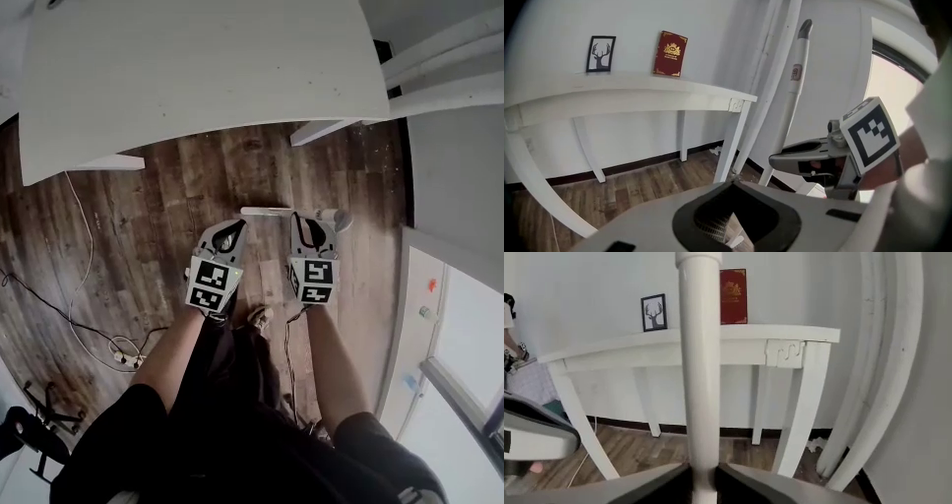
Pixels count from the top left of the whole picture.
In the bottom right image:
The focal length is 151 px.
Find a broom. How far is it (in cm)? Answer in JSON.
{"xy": [696, 339], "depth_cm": 7.9}
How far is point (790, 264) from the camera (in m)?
0.565
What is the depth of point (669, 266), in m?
0.666
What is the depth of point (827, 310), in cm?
62.1
